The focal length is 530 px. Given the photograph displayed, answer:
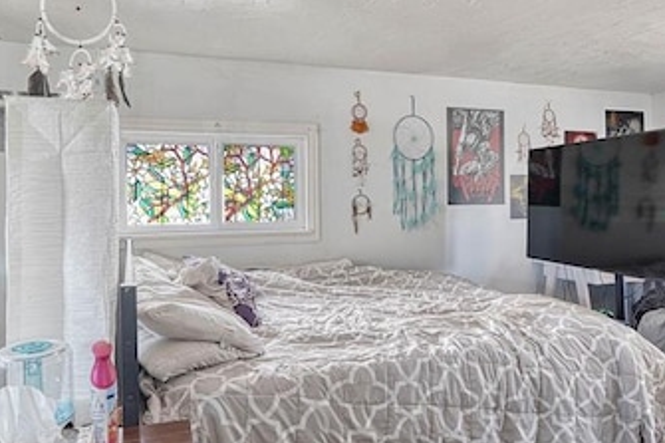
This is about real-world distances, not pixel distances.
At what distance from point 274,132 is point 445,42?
1284 millimetres

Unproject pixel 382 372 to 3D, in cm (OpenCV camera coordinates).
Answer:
(17, 51, 187)

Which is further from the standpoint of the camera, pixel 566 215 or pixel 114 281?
pixel 566 215

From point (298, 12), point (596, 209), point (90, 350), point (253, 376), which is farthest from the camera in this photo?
point (596, 209)

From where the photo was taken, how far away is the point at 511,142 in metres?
4.46

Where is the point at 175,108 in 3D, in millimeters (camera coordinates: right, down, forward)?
(-1038, -753, 3431)

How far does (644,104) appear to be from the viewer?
4.93 meters

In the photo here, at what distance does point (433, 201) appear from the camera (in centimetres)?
421

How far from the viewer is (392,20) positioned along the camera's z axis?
8.99 feet

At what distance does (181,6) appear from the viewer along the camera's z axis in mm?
2480

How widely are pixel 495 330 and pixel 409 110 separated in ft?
7.65

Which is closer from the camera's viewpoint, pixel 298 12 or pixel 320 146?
pixel 298 12

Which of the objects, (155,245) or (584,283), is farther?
(584,283)

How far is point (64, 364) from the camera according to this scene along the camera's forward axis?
3.95 feet

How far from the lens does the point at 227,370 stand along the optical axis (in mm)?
1788

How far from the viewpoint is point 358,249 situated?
3.98m

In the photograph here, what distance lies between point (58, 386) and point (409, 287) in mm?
2467

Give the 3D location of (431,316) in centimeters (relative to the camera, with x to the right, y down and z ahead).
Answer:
(45, 43, 250)

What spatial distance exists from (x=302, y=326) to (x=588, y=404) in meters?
1.15

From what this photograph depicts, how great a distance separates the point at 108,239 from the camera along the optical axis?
52.5 inches

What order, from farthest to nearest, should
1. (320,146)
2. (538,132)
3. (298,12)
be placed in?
1. (538,132)
2. (320,146)
3. (298,12)

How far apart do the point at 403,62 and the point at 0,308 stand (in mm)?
2982

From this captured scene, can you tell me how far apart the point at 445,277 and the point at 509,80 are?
181 cm
